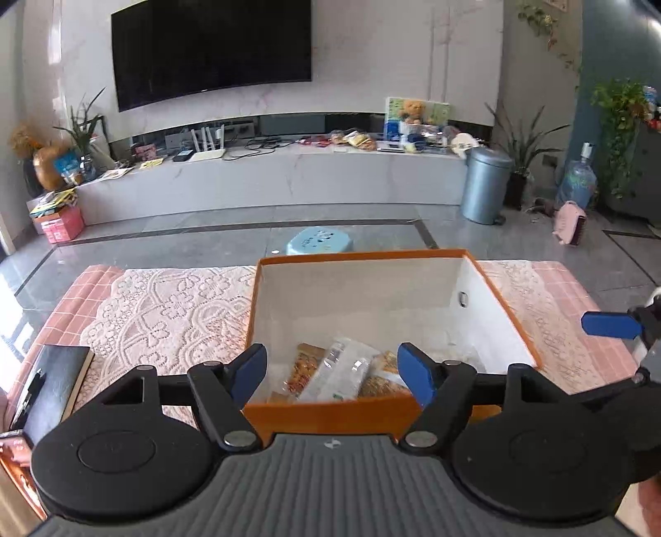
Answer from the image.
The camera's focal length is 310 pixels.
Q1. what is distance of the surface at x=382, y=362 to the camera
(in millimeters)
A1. It's roughly 355 mm from the lens.

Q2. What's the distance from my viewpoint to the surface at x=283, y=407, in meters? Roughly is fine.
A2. 0.23 m, roughly.

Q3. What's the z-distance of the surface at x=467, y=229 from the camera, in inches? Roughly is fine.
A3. 60 in from the camera.

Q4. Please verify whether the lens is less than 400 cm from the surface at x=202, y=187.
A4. Yep.

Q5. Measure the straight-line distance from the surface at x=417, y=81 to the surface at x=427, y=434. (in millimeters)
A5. Just about 1912 mm.

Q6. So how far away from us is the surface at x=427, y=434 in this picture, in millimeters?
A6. 62 mm from the camera.

